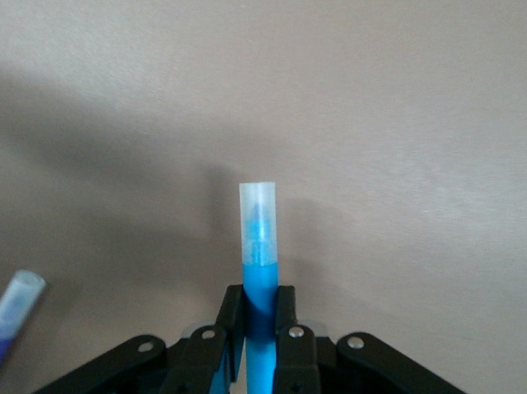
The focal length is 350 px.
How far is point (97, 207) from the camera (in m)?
0.201
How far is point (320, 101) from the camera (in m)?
0.197
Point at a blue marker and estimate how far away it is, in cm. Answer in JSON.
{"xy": [256, 196], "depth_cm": 14.6}
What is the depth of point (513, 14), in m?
0.192
